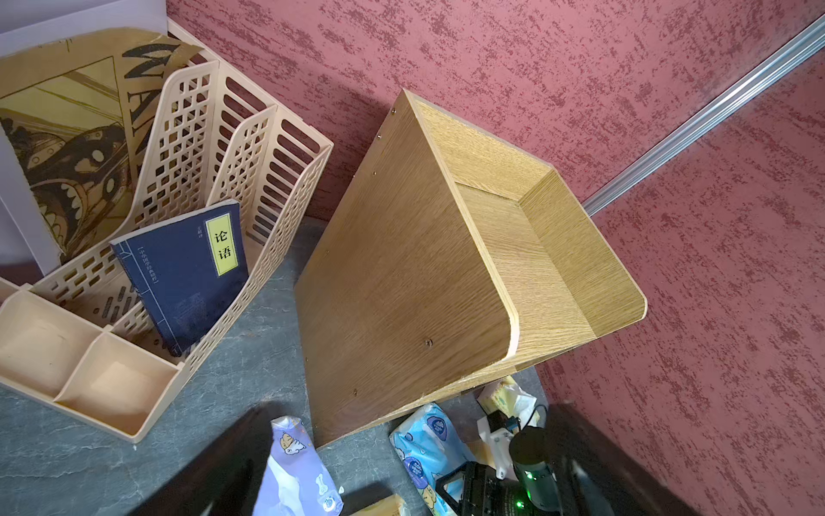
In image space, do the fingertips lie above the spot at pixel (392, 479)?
Yes.
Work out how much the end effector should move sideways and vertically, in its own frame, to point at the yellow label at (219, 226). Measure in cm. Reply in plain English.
The in-plane displacement from the gripper axis to the yellow label at (219, 226) amounts to 25.0 cm left and 5.2 cm down.
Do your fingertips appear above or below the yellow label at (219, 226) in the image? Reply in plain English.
In the image, the fingertips are below the yellow label at (219, 226).
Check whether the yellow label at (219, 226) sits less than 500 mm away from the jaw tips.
yes
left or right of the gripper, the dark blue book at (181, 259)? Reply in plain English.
The dark blue book at (181, 259) is positioned to the gripper's left.
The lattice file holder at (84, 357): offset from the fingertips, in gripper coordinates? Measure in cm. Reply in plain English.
The hand-frame displacement from the fingertips to the lattice file holder at (84, 357) is 33.9 cm left, 13.7 cm down and 16.2 cm forward.
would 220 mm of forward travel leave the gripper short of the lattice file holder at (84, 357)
no
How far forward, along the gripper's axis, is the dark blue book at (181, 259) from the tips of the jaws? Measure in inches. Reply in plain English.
Looking down the gripper's axis, the fingertips are behind the dark blue book at (181, 259) by 10.0 in.
